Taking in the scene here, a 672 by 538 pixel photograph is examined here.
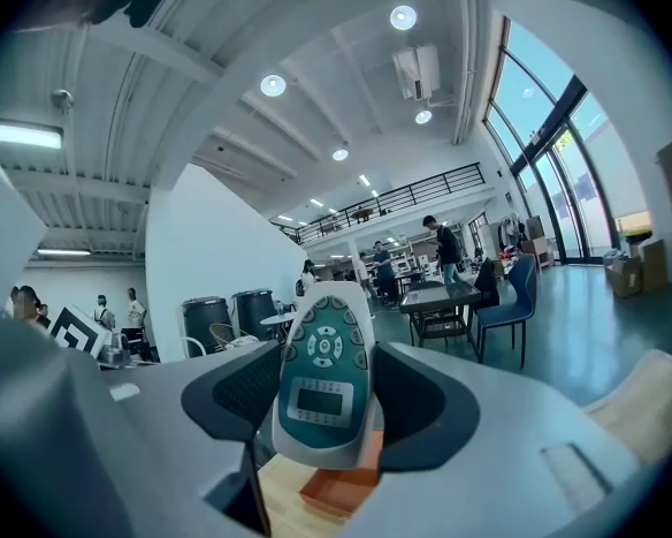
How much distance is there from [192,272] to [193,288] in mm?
230

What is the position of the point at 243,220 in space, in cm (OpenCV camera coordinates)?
(-193.7, -100.0, 330.1)

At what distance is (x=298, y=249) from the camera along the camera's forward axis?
5142 millimetres

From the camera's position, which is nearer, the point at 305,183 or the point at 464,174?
the point at 464,174

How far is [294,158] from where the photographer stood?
21.110 feet

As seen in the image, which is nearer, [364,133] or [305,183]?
[364,133]

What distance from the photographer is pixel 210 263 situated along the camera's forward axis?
92.71 inches

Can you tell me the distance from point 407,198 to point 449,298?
5.683 m

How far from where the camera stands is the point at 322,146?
6083 millimetres

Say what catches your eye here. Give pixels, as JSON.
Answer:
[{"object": "remote control", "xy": [325, 385]}]

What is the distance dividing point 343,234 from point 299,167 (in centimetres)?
382.3

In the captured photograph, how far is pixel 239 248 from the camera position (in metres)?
3.048

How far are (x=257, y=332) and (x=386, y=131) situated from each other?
7.469 meters

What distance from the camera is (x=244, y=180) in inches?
259.08

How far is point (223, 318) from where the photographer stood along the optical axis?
201.9 centimetres

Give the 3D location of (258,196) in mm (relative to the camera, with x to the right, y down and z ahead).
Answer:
(-4002, -3721, 8094)

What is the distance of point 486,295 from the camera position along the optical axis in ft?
4.641

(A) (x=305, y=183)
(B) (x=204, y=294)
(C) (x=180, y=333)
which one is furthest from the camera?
(A) (x=305, y=183)
